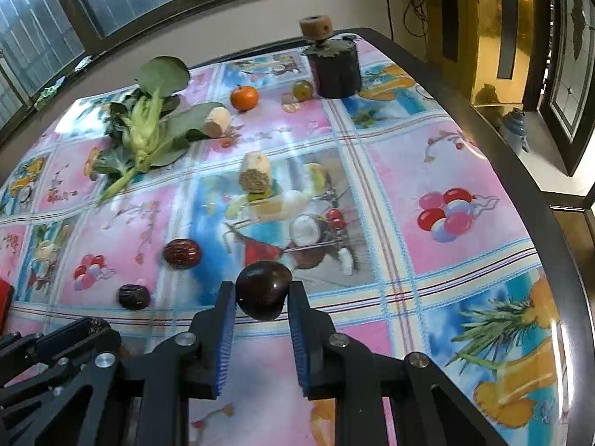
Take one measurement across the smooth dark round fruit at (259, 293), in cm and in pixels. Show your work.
Real size: about 2.6 cm
Edges: (251, 317), (271, 260)
Size in the image = sqrt((271 - 251)^2 + (317 - 260)^2) = 60 px
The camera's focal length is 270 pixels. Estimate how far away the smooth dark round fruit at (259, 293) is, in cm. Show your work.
Distance = focal length * real size / size in the image = 270 * 2.6 / 60 = 11.7 cm
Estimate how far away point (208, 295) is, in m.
0.154
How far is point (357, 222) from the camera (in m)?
0.153
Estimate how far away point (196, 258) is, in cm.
16.2
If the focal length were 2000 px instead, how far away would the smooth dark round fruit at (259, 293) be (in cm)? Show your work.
Distance = focal length * real size / size in the image = 2000 * 2.6 / 60 = 86.7 cm
